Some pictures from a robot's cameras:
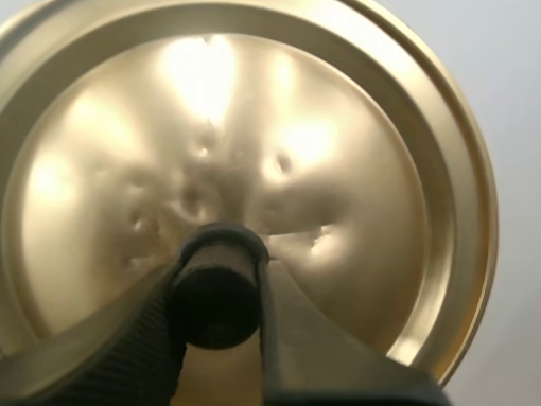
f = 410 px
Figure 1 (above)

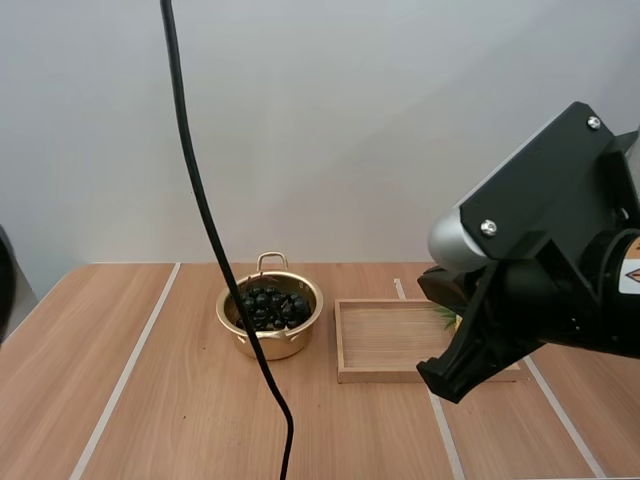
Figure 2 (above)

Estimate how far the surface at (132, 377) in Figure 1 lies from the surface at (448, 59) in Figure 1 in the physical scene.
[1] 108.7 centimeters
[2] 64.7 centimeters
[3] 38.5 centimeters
3
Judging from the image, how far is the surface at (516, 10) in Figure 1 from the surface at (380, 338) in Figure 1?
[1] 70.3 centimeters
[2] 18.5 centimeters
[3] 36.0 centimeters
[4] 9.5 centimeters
3
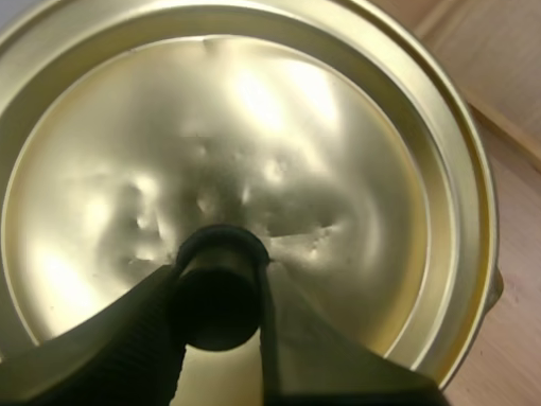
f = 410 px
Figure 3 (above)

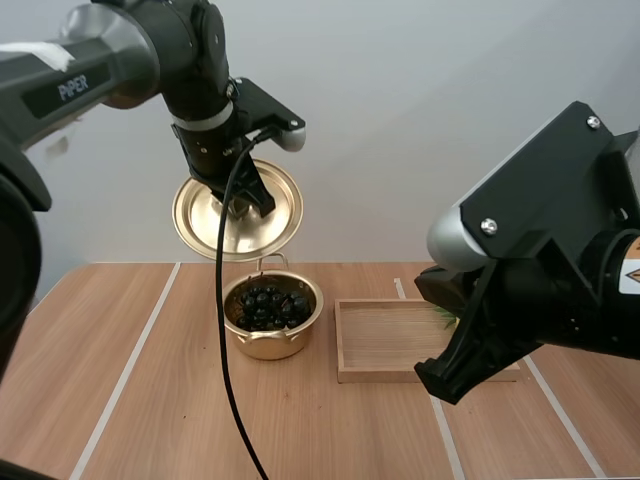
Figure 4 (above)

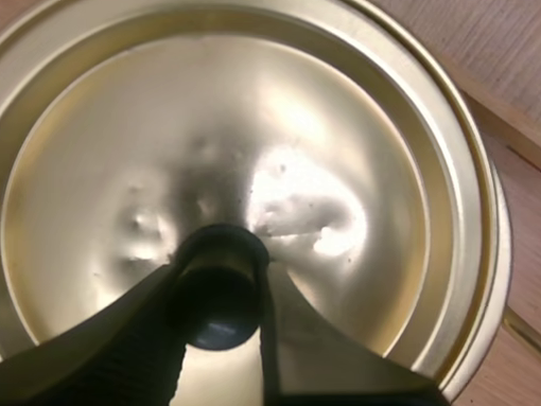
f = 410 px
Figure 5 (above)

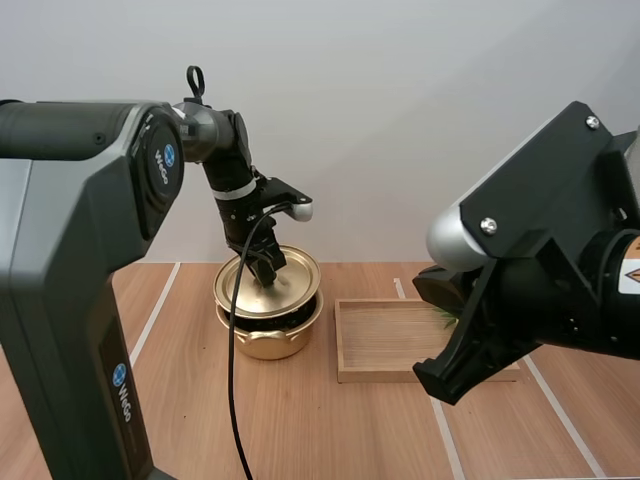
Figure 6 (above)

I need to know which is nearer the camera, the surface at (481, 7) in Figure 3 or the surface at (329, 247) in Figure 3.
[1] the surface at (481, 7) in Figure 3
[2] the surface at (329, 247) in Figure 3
2
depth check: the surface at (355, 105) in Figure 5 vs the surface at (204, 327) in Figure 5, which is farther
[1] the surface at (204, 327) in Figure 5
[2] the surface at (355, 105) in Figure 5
2
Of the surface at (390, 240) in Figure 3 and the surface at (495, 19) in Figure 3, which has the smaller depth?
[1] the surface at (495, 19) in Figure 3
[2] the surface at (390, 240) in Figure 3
2
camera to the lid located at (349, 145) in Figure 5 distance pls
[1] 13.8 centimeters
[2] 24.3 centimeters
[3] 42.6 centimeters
1
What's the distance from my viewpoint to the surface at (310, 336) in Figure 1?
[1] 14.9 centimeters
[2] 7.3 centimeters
2
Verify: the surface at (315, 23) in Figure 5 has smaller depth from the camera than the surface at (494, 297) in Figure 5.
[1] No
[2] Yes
2
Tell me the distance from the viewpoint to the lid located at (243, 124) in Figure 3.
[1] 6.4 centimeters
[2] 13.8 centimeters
2
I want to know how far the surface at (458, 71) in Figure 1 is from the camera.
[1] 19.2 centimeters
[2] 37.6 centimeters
2
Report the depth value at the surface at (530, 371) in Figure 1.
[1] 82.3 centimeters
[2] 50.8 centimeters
2
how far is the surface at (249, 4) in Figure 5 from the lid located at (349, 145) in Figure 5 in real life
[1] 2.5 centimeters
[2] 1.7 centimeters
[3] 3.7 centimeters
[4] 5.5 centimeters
4
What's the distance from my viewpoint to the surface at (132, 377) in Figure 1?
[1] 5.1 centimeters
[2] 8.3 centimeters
2
